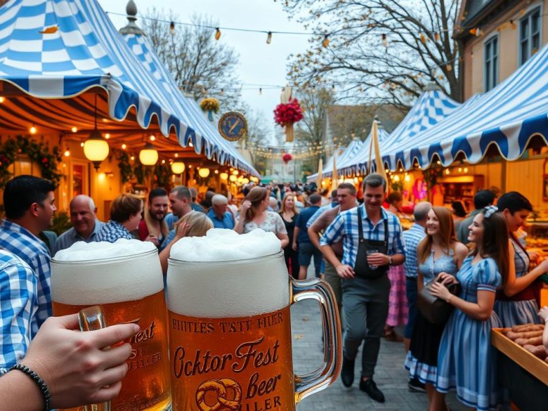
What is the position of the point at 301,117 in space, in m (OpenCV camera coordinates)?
(0.85, -2.77, 13.02)

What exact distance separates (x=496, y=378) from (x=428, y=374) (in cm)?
47

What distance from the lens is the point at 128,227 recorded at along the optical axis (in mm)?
3446

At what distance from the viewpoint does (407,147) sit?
637 centimetres

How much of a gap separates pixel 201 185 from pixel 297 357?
13.3 metres

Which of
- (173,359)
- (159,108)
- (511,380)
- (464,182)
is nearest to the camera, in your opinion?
(173,359)

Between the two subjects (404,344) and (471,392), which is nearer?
(471,392)

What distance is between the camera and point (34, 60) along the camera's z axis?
313 centimetres

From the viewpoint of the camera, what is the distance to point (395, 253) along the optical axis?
3652 millimetres

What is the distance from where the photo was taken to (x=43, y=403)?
52cm

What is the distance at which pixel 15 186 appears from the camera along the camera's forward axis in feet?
7.31

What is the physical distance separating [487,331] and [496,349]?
143mm

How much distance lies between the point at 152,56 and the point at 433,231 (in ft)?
17.9

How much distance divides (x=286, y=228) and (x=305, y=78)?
7.89 metres

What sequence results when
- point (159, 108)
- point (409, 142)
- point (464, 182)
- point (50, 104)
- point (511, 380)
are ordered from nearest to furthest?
point (511, 380), point (159, 108), point (50, 104), point (409, 142), point (464, 182)

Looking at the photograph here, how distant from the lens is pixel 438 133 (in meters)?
6.18

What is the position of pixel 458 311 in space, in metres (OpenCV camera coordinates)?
(1.36, 0.78, 3.08)

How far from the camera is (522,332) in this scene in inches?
112

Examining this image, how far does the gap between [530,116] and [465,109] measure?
429cm

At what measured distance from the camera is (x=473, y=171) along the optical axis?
41.1ft

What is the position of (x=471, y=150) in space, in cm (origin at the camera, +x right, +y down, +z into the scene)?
(197, -55, 416)

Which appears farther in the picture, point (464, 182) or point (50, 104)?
point (464, 182)
